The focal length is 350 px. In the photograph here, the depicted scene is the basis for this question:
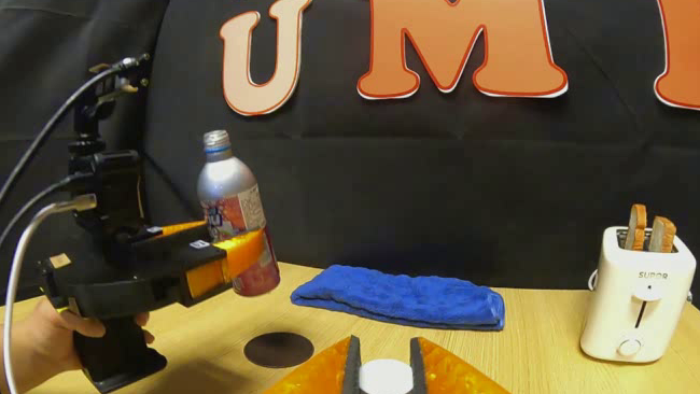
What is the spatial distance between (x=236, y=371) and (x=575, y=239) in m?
0.560

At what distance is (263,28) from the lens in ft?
2.358

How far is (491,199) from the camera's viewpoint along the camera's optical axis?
0.544 meters

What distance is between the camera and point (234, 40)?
0.770 meters

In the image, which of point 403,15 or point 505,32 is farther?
point 403,15

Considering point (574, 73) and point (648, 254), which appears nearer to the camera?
point (648, 254)

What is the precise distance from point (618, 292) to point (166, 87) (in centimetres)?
119.0

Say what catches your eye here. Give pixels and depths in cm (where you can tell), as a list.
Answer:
- blue folded cloth [400, 297]: 53.3 cm
- coaster [278, 349]: 42.0 cm
- white toaster [637, 296]: 25.5 cm
- white teacup lid [386, 382]

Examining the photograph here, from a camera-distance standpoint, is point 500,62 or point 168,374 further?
point 500,62

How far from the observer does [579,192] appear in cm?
46.0

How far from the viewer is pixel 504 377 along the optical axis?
1.066 ft

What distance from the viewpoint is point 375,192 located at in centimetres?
65.0

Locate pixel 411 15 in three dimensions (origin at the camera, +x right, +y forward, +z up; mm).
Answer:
(104, 532, 371)

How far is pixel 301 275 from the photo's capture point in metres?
0.714

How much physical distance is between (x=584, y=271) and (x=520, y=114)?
33.4cm

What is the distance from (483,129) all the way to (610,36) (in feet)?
0.939

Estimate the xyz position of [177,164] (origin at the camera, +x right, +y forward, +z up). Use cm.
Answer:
(-50.6, 91.0, 10.5)

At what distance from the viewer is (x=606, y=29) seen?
1.164 feet
